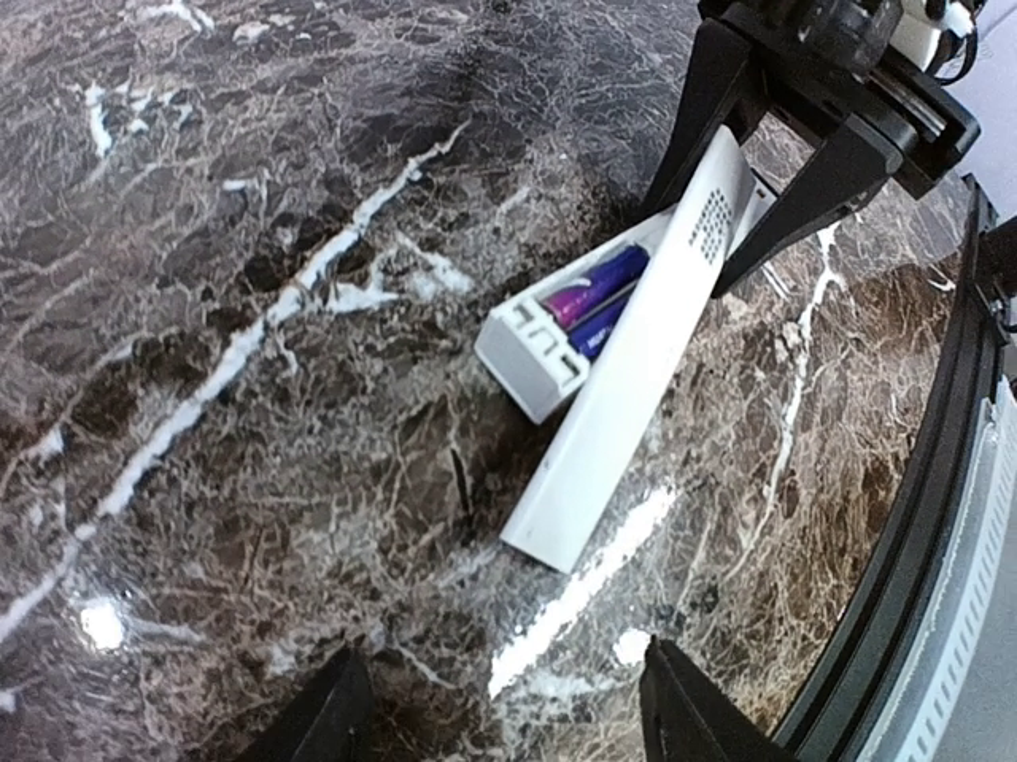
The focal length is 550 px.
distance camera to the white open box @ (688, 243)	6.0 inches.
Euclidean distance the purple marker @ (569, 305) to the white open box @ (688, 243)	1.7 inches.
